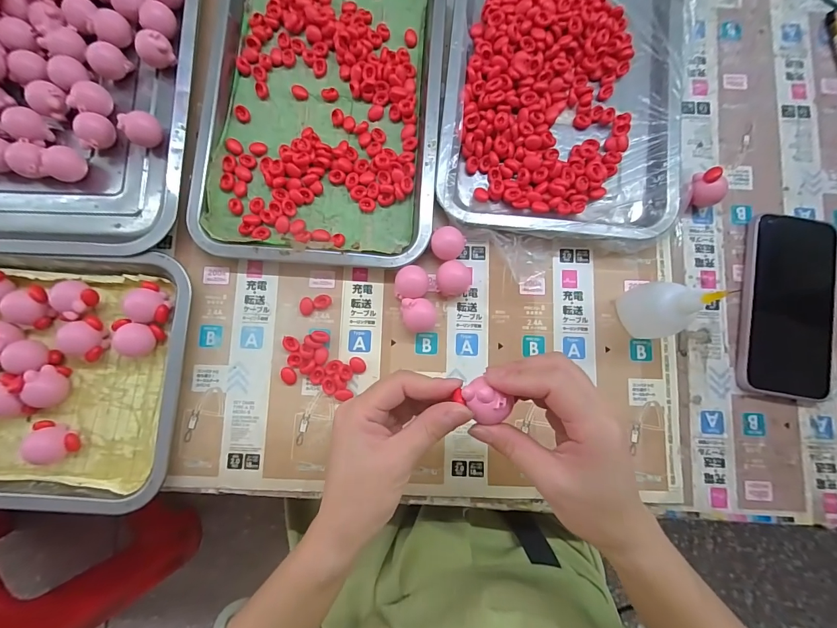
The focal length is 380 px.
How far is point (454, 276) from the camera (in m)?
0.324
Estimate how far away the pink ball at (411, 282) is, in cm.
33.4
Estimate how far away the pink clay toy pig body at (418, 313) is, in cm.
32.7
